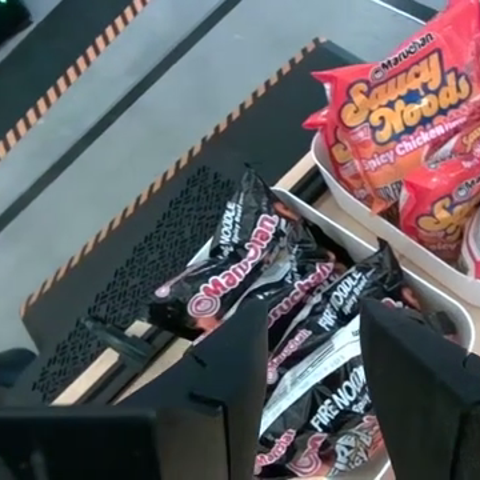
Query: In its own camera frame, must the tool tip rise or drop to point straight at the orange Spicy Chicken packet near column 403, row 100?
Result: up
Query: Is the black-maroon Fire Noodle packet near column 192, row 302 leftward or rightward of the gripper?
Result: left
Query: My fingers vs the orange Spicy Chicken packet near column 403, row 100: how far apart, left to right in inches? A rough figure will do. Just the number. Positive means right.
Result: +3
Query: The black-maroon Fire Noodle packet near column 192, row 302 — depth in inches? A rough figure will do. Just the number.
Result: 12
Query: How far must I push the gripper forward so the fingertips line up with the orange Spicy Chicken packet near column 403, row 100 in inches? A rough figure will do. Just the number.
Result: 9
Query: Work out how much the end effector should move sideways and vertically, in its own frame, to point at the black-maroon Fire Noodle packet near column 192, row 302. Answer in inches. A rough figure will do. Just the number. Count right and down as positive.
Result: -3, +4
